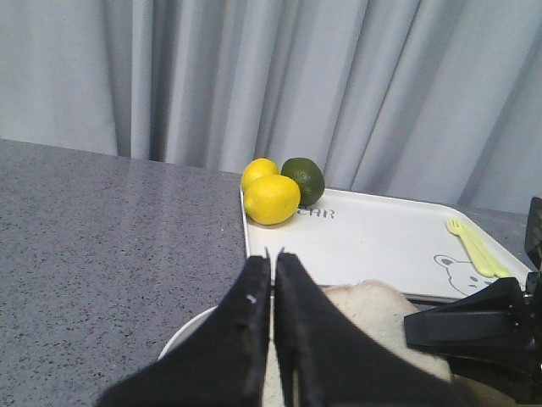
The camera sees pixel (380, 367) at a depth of 6.3 cm.
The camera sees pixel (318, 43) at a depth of 65.5 cm.
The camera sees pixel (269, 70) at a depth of 67.1 cm.
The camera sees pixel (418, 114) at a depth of 73.5 cm.
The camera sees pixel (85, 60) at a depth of 62.8 cm.
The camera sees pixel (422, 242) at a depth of 59.1 cm.
